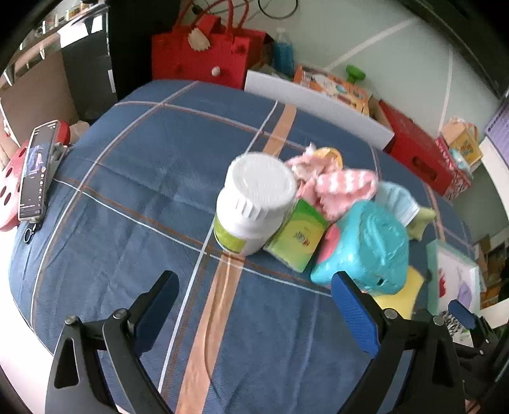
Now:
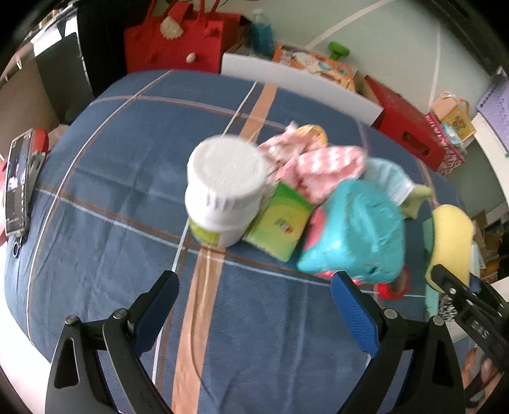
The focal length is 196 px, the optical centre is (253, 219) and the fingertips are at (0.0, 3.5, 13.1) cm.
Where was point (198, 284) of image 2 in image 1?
[218, 288]
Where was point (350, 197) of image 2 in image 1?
[363, 216]
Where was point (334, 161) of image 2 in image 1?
[350, 183]
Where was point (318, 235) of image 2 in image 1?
[332, 249]
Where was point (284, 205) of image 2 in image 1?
[303, 220]
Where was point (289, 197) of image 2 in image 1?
[308, 213]
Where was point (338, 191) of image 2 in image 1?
[352, 210]
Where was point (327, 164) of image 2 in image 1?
[343, 186]
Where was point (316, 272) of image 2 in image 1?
[327, 283]
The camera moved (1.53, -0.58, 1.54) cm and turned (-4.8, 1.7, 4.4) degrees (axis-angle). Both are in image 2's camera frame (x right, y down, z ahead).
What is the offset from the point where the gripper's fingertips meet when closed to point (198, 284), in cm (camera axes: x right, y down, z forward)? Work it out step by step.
Same point in image 1: (218, 288)
Lens distortion: too large to triangulate
Depth by eye ≈ 17.2 cm
Right of the camera ≈ -5.1 cm
Down from the camera ≈ 6.1 cm
From the fingertips = (right, down, depth) − fingertips = (-5.1, 6.1, 17.2) − (0.0, 3.5, 13.1) = (-5.1, 2.6, 4.1) cm
Between the fingers? no
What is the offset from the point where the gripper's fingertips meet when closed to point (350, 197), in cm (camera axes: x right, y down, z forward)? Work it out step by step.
Same point in image 1: (363, 216)
Lens distortion: too large to triangulate
Depth by eye ≈ 13.9 cm
Right of the camera ≈ 7.6 cm
Down from the camera ≈ -1.7 cm
From the fingertips = (right, down, depth) − fingertips = (7.6, -1.7, 13.9) − (0.0, 3.5, 13.1) = (7.6, -5.2, 0.8) cm
Between the fingers? no
